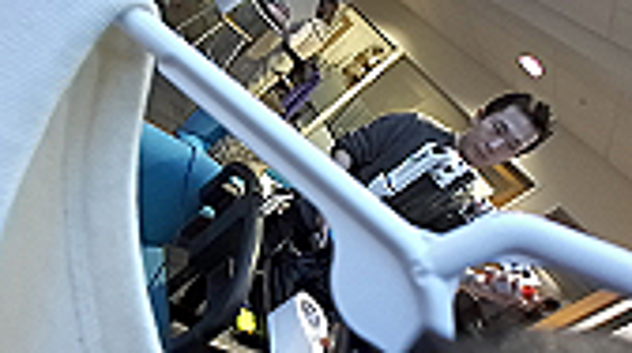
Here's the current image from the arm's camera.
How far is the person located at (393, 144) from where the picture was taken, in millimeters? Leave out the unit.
1060
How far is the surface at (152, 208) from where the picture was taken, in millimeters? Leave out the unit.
977
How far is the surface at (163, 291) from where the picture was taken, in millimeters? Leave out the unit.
1027
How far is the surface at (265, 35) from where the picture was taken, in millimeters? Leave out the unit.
2972
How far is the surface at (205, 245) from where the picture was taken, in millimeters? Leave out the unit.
822
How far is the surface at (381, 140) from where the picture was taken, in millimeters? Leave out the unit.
1062
